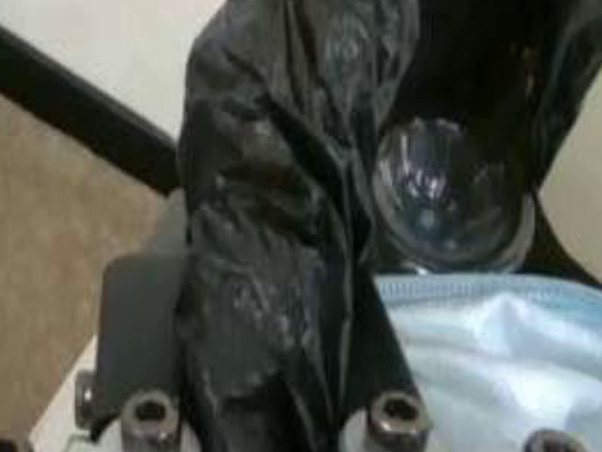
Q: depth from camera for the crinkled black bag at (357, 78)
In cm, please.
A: About 11 centimetres
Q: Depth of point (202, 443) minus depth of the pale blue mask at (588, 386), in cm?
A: About -7 centimetres
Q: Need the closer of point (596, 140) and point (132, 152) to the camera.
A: Point (596, 140)
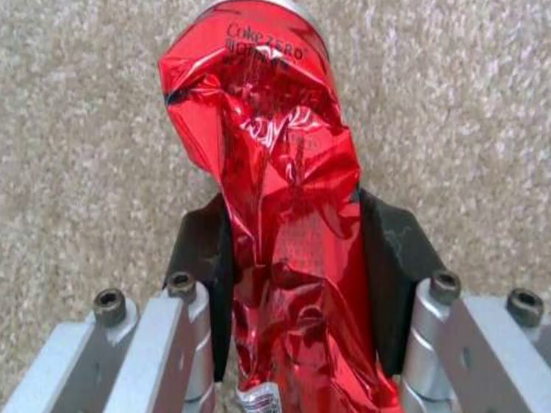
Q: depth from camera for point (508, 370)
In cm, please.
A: About 6 centimetres
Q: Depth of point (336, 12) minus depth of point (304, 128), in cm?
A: About 7 centimetres
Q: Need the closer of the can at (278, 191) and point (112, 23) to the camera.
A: The can at (278, 191)
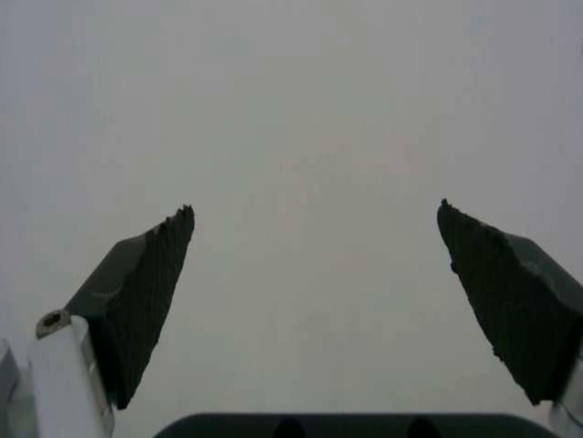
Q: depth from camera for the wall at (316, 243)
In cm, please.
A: About 39 centimetres
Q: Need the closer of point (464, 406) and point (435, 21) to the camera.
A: Point (435, 21)
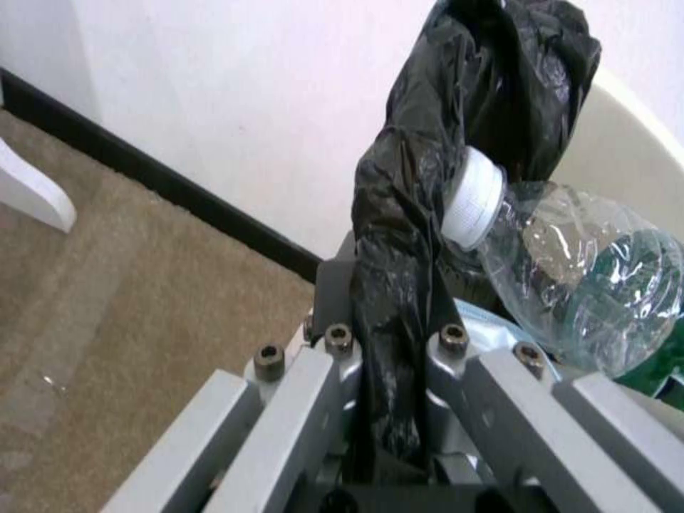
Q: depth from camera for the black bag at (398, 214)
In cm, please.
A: About 10 centimetres
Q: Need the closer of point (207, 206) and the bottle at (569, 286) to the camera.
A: The bottle at (569, 286)
